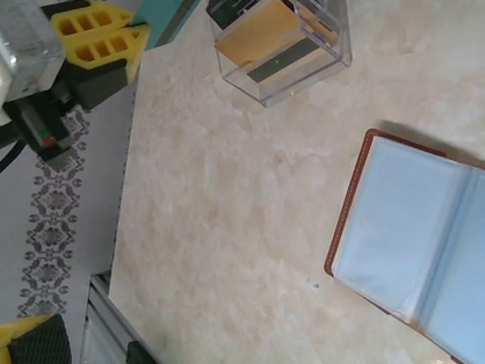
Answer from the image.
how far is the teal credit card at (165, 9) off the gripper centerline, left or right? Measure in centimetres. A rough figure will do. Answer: left: 8 cm
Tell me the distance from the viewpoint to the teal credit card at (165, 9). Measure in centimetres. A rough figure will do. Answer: 30 cm
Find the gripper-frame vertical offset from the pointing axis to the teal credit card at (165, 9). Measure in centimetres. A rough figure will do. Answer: up: 3 cm
